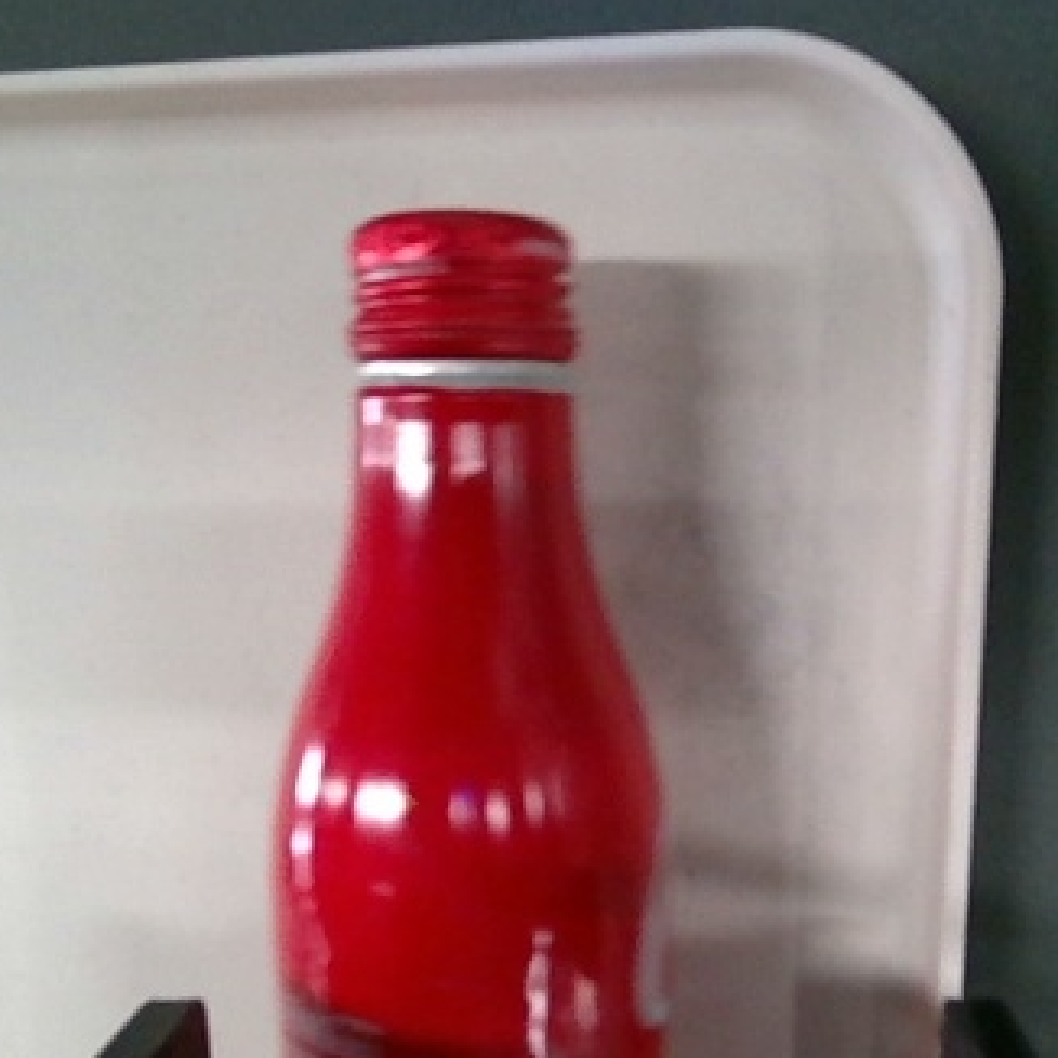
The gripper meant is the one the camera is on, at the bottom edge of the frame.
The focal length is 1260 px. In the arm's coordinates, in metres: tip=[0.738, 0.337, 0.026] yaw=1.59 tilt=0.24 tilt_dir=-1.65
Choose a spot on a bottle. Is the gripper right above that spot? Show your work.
Bottle: at (465, 838)
Spot straight below the gripper: (566, 1019)
Gap right in the picture ≈ -0.011 m
Gap up in the picture ≈ 0.024 m
Picture right, in the arm's axes = (cos(yaw), sin(yaw)) = (cos(1.59), sin(1.59)) = (-0.019, 1.000)
Picture up, in the arm's axes = (-sin(yaw), cos(yaw)) = (-1.000, -0.019)
Move = gap right * picture right + gap up * picture up = -0.011 * (-0.019, 1.000) + 0.024 * (-1.000, -0.019) = (-0.024, -0.011) m
Target = tip + move = (0.738, 0.337) + (-0.024, -0.011) = (0.714, 0.326) m
Distance to move = sqrt((-0.024)^2 + (-0.011)^2) = 0.026 m
Lined up (within 0.02 m)? 0.026 >= 0.02, so no
